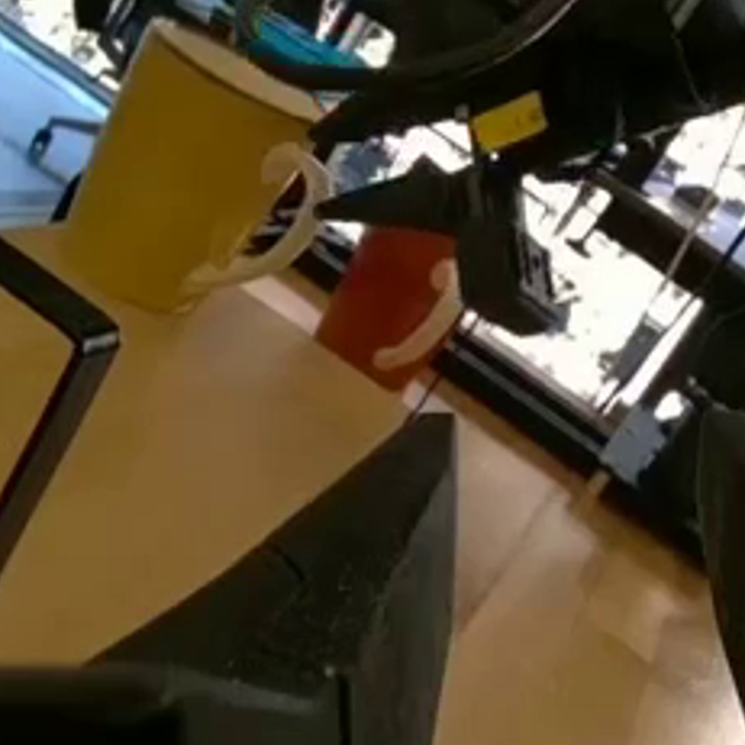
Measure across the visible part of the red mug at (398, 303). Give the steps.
True size ≈ 7.8 cm
Edges: (346, 277), (450, 329)
Size in the image = √((450 - 346)² + (329 - 277)²) = 116 px
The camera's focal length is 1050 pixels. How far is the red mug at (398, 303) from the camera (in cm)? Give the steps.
Depth = focal length × true size / size in the image = 1050 × 7.8 / 116 = 70.6 cm
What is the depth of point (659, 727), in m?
0.52
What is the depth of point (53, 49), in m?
3.48
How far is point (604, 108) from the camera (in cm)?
39.0
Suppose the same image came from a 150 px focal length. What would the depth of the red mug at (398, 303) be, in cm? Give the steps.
Depth = focal length × true size / size in the image = 150 × 7.8 / 116 = 10.1 cm
